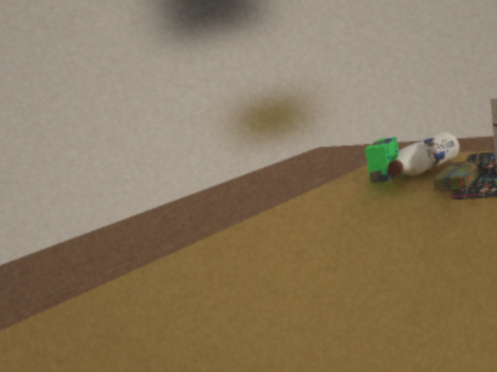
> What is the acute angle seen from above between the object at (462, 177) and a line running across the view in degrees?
About 51 deg.
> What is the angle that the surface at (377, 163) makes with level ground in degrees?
About 90 deg.
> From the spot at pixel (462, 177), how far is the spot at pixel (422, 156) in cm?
About 15.7cm.
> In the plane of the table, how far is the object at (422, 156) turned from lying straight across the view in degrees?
About 37 deg.
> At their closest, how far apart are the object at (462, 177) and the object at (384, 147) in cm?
About 12.1cm.
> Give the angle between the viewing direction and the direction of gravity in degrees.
About 79 deg.
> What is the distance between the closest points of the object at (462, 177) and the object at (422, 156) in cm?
About 5.2cm.
